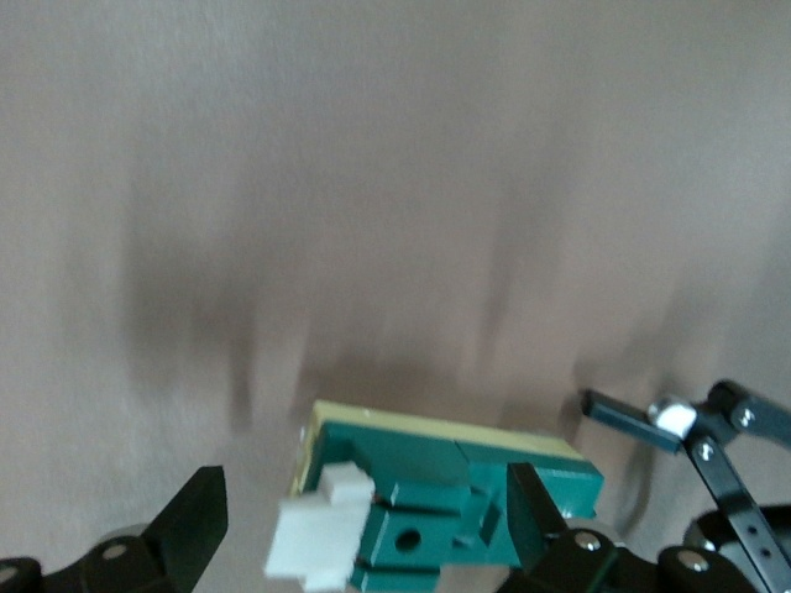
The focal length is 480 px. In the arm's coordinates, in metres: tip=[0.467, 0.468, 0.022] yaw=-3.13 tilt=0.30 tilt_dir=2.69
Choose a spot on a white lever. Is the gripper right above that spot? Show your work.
White lever: at (324, 535)
Where the gripper would land: (366, 472)
Gap right in the picture ≈ -0.018 m
Gap up in the picture ≈ -0.006 m
Picture right, in the arm's axes = (cos(yaw), sin(yaw)) = (cos(-3.13), sin(-3.13)) = (-1.000, -0.012)
Picture up, in the arm's axes = (-sin(yaw), cos(yaw)) = (0.012, -1.000)
Move = gap right × picture right + gap up × picture up = -0.018 × (-1.000, -0.012) + (-0.006) × (0.012, -1.000) = (0.018, 0.006) m
Target = tip + move = (0.467, 0.468) + (0.018, 0.006) = (0.485, 0.474) m
Distance to move = √(0.018² + 0.006²) = 0.019 m
Lined up (within 0.02 m)? 0.019 < 0.02, so yes
